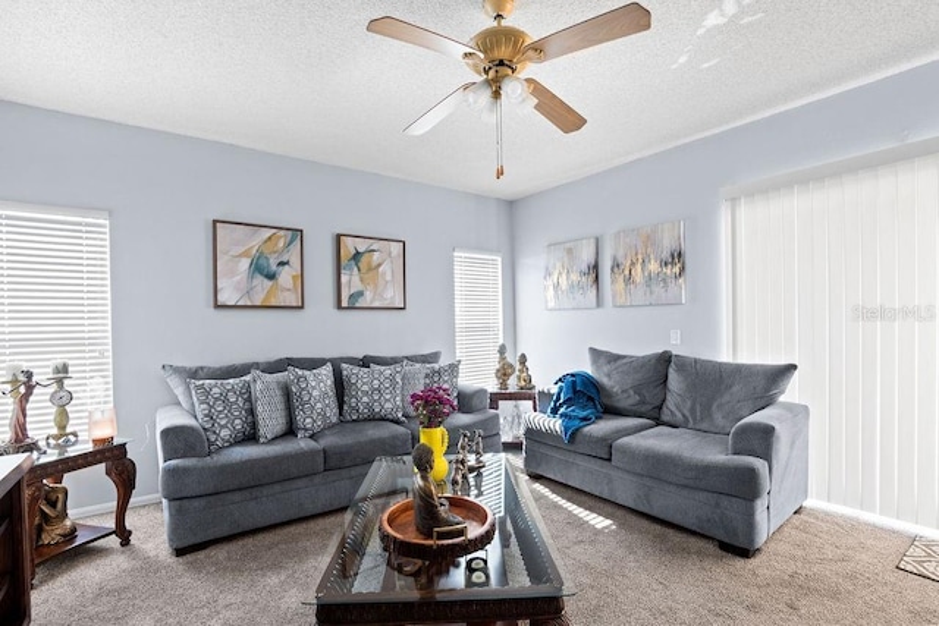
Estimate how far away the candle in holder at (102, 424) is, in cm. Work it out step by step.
Edges: (102, 408), (102, 446)
Actual size ≈ 21.9 cm
Size in pixels = 446 - 408 = 38 px
Focal length ≈ 480 px
Distance = focal length * actual size / size in pixels = 480 * 21.9 / 38 = 276.6 cm
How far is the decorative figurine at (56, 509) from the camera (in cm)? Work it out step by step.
Edges: (46, 481), (47, 546)
Actual size ≈ 35.7 cm
Size in pixels = sqrt((47 - 46)^2 + (546 - 481)^2) = 65 px
Distance = focal length * actual size / size in pixels = 480 * 35.7 / 65 = 263.6 cm
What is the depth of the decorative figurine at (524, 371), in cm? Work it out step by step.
Edges: (518, 354), (528, 390)
Actual size ≈ 36.5 cm
Size in pixels = sqrt((528 - 518)^2 + (390 - 354)^2) = 37 px
Distance = focal length * actual size / size in pixels = 480 * 36.5 / 37 = 473.5 cm
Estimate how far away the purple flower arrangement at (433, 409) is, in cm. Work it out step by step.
Edges: (415, 416), (454, 398)
Actual size ≈ 20.2 cm
Size in pixels = sqrt((454 - 415)^2 + (416 - 398)^2) = 43 px
Distance = focal length * actual size / size in pixels = 480 * 20.2 / 43 = 225.5 cm
